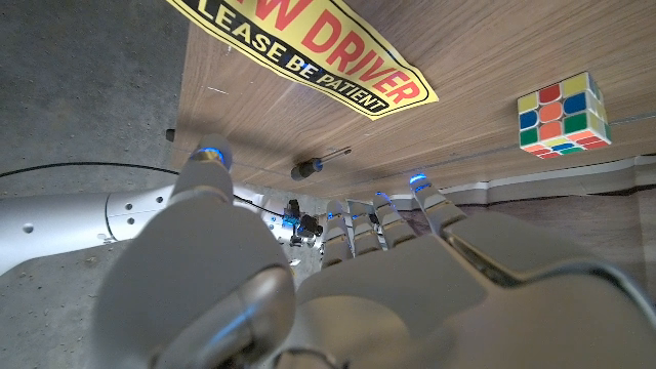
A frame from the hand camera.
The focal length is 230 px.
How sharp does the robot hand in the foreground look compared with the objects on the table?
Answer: The near part of the hand looks softer and blurrier than the objects on the table.
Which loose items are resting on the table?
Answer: A puzzle cube, a screwdriver and a yellow sign
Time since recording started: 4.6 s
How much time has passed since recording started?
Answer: 4.6 s
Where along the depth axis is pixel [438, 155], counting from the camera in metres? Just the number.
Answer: 0.45
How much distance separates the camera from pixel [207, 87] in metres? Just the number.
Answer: 0.29
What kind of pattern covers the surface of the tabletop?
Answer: Wood grain
